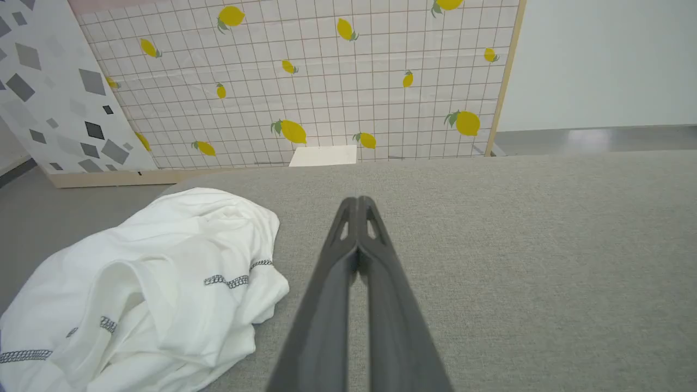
<question>I want to know how far the point at (154, 244) is from the camera.
[1] 5.6 cm [2] 16.1 cm [3] 27.3 cm [4] 9.5 cm</question>
<answer>3</answer>
<question>Can you tell if the point at (220, 91) is closer to the camera than the point at (204, 150)?
[1] No [2] Yes</question>
<answer>2</answer>
<question>does the camera sit more than 36 cm from the point at (266, 298)
[1] Yes [2] No</question>
<answer>2</answer>
<question>Give an estimate of the distance between the point at (266, 298) and the point at (589, 159).
[1] 87.2 cm [2] 27.9 cm [3] 49.3 cm</question>
<answer>3</answer>
<question>How much larger is the depth of the point at (503, 115) than that of the point at (589, 159)?
[1] 106.4 cm [2] 65.7 cm</question>
<answer>2</answer>
<question>Looking at this photo, what's the depth of the point at (530, 76)?
[1] 30.0 cm [2] 53.7 cm [3] 96.3 cm [4] 16.7 cm</question>
<answer>3</answer>
<question>How long would a straight line from the point at (503, 115) to the point at (154, 244) be?
[1] 254.5 cm [2] 25.8 cm [3] 118.7 cm [4] 55.4 cm</question>
<answer>3</answer>
